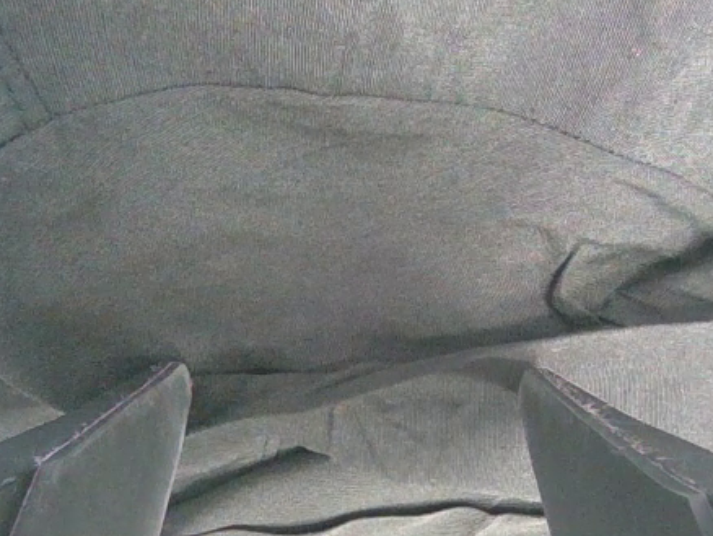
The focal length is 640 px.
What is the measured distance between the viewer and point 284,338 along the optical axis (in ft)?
0.500

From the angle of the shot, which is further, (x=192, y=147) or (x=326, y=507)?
(x=326, y=507)

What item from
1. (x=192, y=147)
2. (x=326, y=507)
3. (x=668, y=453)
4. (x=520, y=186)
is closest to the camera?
(x=668, y=453)

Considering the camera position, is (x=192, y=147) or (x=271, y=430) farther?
(x=271, y=430)

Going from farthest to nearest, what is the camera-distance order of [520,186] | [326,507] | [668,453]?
[326,507]
[520,186]
[668,453]

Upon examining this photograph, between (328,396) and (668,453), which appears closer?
(668,453)

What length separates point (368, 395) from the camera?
15.9 cm

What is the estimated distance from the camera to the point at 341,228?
0.462 feet

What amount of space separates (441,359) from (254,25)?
0.089 metres

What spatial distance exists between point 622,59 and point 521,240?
0.142 feet

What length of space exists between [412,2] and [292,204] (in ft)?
0.149

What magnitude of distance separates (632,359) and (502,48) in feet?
0.275

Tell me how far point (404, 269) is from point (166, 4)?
74 millimetres

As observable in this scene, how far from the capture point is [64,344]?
0.455ft

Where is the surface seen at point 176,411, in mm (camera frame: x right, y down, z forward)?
(-40, 32, 139)

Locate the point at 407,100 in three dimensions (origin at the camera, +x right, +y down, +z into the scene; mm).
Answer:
(10, -33, 127)

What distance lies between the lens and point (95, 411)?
10.9cm

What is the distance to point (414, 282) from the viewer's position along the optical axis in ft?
0.492

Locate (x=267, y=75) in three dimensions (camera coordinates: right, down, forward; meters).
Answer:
(-0.016, -0.035, 0.117)

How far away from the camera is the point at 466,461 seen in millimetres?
169

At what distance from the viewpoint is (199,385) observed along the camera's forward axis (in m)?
0.154

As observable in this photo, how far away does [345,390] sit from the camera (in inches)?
6.25
